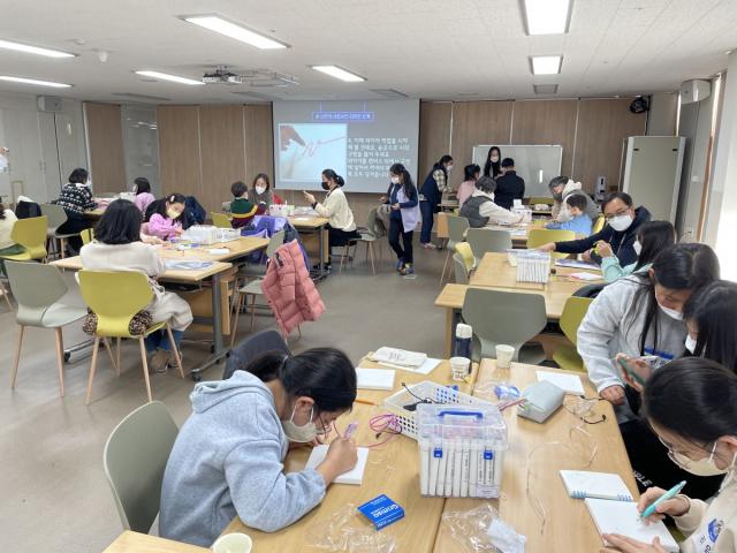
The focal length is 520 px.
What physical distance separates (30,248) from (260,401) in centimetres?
571

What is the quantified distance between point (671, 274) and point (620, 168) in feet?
28.0

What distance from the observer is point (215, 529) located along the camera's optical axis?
4.57ft

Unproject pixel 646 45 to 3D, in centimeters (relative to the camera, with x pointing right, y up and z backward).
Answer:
(271, 225, -510)

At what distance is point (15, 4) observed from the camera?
13.0 ft

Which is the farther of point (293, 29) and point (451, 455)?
point (293, 29)

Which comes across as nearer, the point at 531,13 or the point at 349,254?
the point at 531,13

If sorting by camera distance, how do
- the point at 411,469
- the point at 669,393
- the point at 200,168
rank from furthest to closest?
1. the point at 200,168
2. the point at 411,469
3. the point at 669,393

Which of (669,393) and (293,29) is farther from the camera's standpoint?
(293,29)

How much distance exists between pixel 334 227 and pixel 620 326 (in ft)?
16.4

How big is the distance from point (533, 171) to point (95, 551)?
933 centimetres

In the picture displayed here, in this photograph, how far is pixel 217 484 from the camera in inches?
54.2

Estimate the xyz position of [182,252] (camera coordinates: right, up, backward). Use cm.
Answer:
(-158, 20, -445)

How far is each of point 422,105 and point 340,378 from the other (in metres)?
9.79

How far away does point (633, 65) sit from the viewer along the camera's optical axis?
6.18m

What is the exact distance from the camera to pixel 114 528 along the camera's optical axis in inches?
90.3

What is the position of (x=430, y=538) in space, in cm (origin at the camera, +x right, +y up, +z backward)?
(15, -63, -126)

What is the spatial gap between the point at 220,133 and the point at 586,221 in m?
9.02

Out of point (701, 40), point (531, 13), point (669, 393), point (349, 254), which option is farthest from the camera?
point (349, 254)

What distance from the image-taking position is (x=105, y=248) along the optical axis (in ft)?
10.9

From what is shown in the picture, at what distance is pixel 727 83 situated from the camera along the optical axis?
5508mm

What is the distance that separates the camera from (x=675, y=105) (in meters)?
9.07

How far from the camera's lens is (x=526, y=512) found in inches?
53.5
